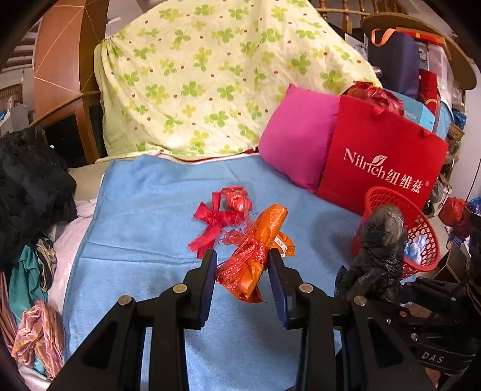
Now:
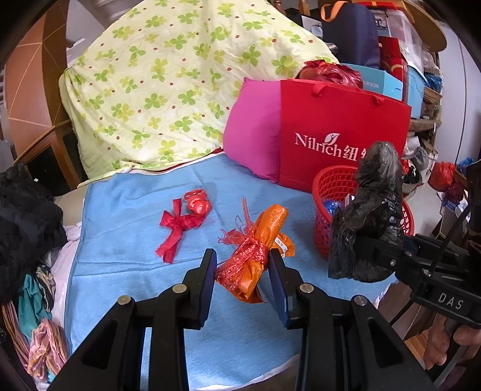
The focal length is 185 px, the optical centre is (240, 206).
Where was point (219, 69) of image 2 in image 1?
[266, 70]
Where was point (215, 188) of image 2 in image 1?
[252, 188]
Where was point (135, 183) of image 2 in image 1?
[163, 168]
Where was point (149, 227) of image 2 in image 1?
[179, 218]
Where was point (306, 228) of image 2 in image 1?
[344, 242]
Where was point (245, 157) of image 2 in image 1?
[284, 163]
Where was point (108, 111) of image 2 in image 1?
[142, 90]
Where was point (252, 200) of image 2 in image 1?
[292, 207]
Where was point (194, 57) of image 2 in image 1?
[239, 54]
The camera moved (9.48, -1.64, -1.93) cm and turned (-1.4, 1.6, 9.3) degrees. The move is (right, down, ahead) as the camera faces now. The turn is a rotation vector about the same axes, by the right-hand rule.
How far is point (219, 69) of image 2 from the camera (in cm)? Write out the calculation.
Match in image 1: (266, 70)
Lens distortion: too large to triangulate
Estimated depth ≈ 70.8 cm
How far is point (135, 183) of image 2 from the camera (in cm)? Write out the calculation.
Match in image 1: (163, 168)
Lens distortion: too large to triangulate
Estimated depth ≈ 66.5 cm
